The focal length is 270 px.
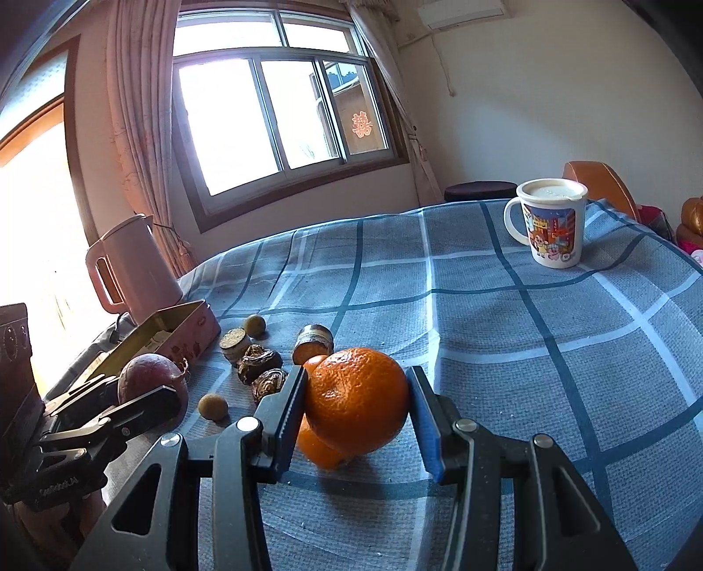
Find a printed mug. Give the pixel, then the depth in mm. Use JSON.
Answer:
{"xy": [551, 228], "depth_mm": 244}

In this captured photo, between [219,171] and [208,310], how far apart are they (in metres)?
1.24

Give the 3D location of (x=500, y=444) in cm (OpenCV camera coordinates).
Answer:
(4.6, 4.4, 6.7)

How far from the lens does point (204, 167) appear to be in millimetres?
1130

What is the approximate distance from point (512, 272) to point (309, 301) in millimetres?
261

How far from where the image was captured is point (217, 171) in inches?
46.87

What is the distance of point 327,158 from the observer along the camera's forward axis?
67.20 inches

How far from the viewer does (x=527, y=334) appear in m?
0.20

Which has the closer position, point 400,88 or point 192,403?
point 192,403

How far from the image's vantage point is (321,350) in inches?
8.64

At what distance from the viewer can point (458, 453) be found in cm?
6.8

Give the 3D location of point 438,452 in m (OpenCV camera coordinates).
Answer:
(0.025, 0.045, 0.069)

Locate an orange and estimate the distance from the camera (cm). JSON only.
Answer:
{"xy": [356, 408], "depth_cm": 9.3}

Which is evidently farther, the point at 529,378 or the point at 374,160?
the point at 374,160

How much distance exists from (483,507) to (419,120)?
9.130 ft

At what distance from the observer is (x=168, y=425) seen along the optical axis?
0.12 m

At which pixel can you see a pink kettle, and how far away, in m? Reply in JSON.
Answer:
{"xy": [127, 268], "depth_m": 0.405}

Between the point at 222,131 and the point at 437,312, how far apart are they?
1540 millimetres

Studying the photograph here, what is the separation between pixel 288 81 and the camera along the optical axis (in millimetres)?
1317

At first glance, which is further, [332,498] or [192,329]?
[192,329]
